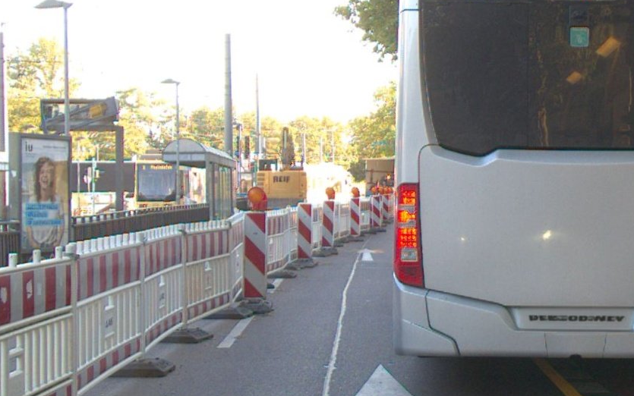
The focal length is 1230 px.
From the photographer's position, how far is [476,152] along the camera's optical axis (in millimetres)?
8437

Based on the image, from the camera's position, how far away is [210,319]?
1452 centimetres

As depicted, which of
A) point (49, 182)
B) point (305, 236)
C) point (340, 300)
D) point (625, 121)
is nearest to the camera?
point (625, 121)

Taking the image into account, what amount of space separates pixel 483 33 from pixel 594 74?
79 cm

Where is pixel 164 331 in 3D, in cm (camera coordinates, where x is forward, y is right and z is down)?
(1144, -136, 116)

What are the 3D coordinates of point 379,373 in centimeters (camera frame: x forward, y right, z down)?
(1014, 52, 138)

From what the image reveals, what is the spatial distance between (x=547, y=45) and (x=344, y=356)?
415 centimetres

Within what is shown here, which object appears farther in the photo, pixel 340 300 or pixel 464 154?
pixel 340 300

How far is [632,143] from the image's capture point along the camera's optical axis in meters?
8.02

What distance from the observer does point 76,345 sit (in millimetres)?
8136

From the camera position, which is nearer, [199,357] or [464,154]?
[464,154]

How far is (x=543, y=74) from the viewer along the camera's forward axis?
808 centimetres

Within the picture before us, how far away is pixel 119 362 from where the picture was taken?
30.9 feet

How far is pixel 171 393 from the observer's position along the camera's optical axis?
9.28 m

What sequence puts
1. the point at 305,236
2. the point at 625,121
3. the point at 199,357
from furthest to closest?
the point at 305,236, the point at 199,357, the point at 625,121

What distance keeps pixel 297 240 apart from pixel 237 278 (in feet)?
28.6

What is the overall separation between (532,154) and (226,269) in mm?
7040

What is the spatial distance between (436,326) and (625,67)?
2.08 meters

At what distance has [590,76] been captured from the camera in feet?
26.4

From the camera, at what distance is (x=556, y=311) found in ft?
26.6

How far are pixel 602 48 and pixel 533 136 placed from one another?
0.74 meters

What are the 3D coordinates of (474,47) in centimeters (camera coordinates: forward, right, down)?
(816, 105, -96)

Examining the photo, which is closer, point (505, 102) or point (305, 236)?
point (505, 102)
